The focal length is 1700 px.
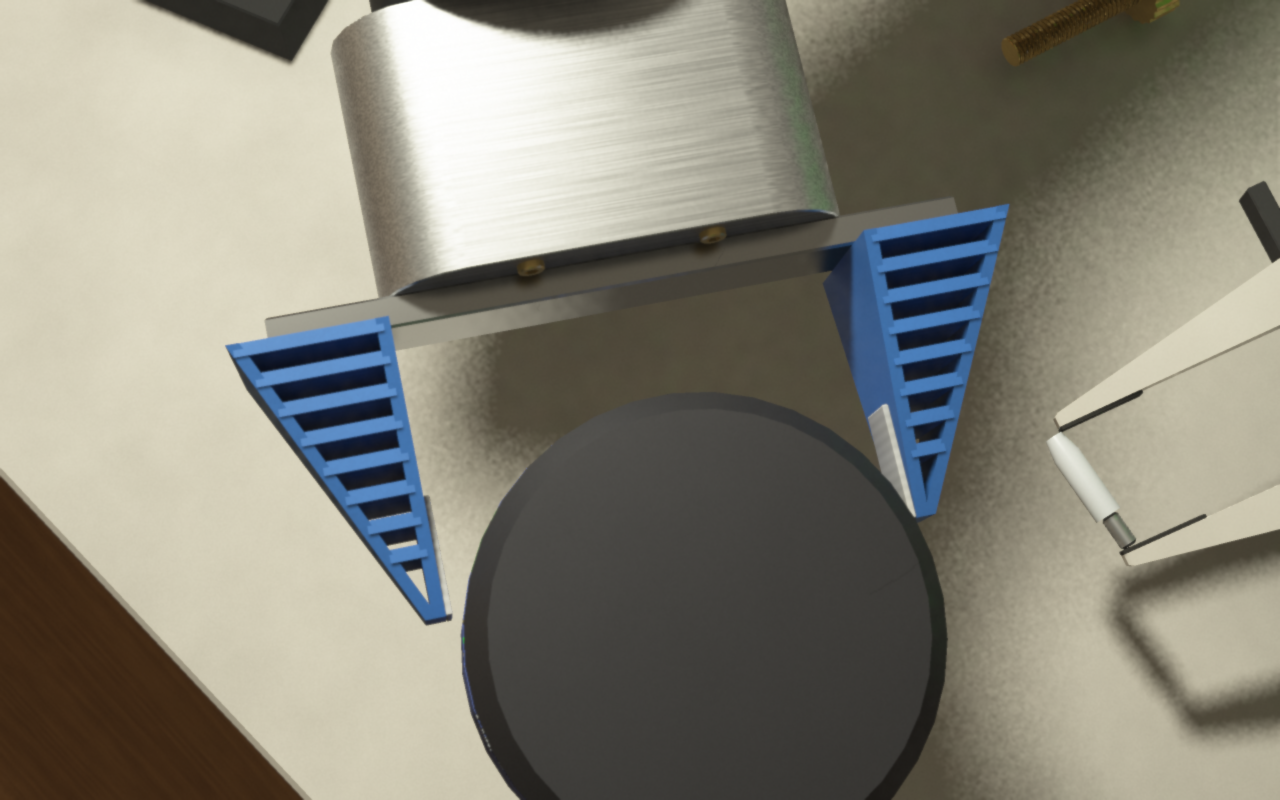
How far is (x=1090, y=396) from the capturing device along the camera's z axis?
1.682 feet

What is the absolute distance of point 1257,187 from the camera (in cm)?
51.1

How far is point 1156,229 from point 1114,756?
19.8 centimetres

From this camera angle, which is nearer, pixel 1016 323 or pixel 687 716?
pixel 687 716

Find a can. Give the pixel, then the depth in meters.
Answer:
(703, 613), 0.292 meters

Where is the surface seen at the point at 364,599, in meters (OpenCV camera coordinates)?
(-0.096, 0.069, 0.593)

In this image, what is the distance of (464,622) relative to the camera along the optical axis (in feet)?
0.953

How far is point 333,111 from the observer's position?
657 mm

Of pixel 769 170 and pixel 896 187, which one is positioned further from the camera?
pixel 896 187

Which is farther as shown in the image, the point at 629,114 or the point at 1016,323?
the point at 1016,323

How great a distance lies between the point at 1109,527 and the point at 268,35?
363 mm

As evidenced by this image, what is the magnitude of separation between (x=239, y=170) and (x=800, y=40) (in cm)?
22.3

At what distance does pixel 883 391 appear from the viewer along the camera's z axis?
0.318 metres

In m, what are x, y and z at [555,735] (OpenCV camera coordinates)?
(-0.014, 0.056, 0.285)

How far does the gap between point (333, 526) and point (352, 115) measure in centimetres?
30.8

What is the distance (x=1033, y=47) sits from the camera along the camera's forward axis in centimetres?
64.5

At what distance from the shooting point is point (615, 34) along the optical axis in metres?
0.314

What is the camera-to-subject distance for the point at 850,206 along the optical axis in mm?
643
